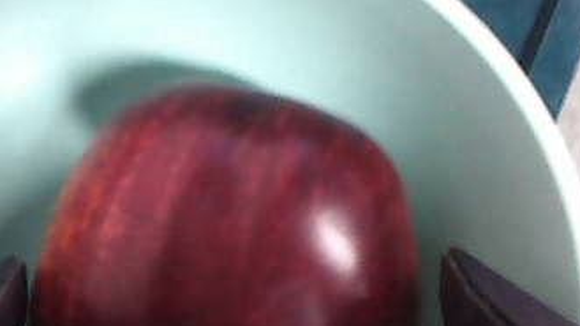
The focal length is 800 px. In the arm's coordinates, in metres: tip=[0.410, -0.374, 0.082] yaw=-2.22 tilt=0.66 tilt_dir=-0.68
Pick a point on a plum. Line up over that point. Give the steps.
Plum: at (228, 286)
Going straight down, the gripper lands at: (243, 276)
Gap right in the picture ≈ -0.003 m
Gap up in the picture ≈ -0.002 m
Picture right, in the arm's axes = (cos(yaw), sin(yaw)) = (cos(-2.22), sin(-2.22)) = (-0.605, -0.797)
Picture up, in the arm's axes = (-sin(yaw), cos(yaw)) = (0.797, -0.605)
Move = gap right × picture right + gap up × picture up = -0.003 × (-0.605, -0.797) + (-0.002) × (0.797, -0.605) = (0.000, 0.004) m
New position = tip + move = (0.410, -0.374) + (0.000, 0.004) = (0.410, -0.370) m
Length of the move = √(0.000² + 0.004²) = 0.004 m
Lined up already (within 0.02 m)? 0.004 < 0.02, so yes
